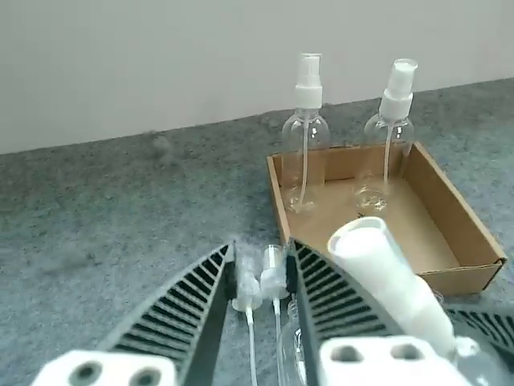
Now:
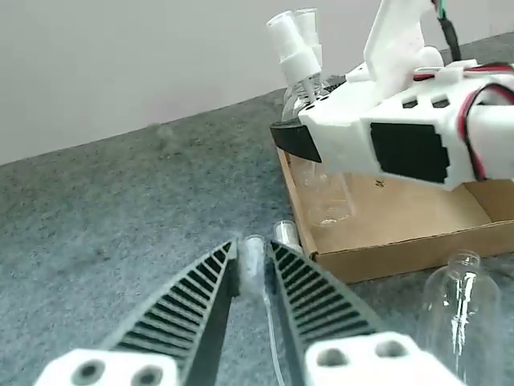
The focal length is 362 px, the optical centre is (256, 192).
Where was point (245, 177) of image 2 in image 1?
[236, 195]
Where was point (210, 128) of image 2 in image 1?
[205, 142]
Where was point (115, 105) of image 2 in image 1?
[114, 110]
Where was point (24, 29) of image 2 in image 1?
[34, 28]
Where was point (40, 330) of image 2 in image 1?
[28, 329]
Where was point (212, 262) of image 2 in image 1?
on the gripper
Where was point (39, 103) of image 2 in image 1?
[40, 100]
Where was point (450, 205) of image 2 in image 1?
[423, 243]
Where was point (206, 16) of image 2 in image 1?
[213, 37]
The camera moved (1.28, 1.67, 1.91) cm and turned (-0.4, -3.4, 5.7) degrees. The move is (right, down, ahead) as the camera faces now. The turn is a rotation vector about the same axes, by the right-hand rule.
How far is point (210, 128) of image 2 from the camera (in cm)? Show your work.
Same point in image 1: (205, 142)
Lens distortion: small
Without the rotation = (205, 142) rotated by (0.4, 3.4, -5.7) degrees = (222, 144)
Disparity in y = 144 − 128 = 16 px
Pixels from centre = 144 − 192 = -48 px
Depth = (focal length × move down − pixels from centre × move ahead) / disparity = (362 × 1.67 − (-48) × 1.91) / 16 = (604.54 − (-91.68)) / 16 = 696.22 / 16 = 43.5 cm
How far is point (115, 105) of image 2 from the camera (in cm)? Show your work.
Same point in image 1: (114, 110)
Lens distortion: small
Without the rotation = (114, 110) rotated by (0.4, 3.4, -5.7) degrees = (131, 122)
Disparity in y = 122 − 105 = 17 px
Pixels from centre = 122 − 192 = -70 px
Depth = (focal length × move down − pixels from centre × move ahead) / disparity = (362 × 1.67 − (-70) × 1.91) / 17 = (604.54 − (-133.7)) / 17 = 738.24 / 17 = 43.4 cm
